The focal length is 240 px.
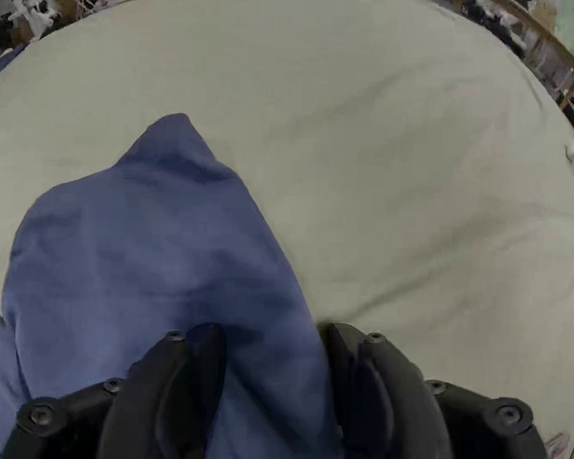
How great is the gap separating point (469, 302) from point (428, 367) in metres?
0.044

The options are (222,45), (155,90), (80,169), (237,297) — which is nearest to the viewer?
(237,297)

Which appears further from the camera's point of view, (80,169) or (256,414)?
(80,169)

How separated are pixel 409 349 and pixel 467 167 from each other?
0.134 metres

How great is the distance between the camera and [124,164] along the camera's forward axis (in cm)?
12.8

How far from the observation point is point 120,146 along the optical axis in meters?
0.138

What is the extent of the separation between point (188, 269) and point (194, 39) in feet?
0.820

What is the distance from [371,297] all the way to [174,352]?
0.089 metres

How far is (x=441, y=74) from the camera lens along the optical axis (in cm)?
19.3

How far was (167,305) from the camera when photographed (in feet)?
0.316

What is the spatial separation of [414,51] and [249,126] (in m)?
0.232

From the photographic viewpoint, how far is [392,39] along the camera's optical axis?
0.708ft

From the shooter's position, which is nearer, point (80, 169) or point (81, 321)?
point (81, 321)

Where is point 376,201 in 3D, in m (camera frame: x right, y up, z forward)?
(0.050, 0.015, 0.129)

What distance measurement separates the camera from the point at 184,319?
9.5cm

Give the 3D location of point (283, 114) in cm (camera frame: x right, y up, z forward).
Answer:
(-0.2, 7.7, 15.1)

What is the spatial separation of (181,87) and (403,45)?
9.99 inches

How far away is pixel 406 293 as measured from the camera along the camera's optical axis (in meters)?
0.111

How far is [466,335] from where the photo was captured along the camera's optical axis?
0.103m

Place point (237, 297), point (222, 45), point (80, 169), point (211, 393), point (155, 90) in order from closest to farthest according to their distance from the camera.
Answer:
point (211, 393) < point (237, 297) < point (80, 169) < point (155, 90) < point (222, 45)

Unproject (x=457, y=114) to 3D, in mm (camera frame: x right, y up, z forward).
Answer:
(154, 101, 167)

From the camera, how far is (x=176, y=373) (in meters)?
0.067
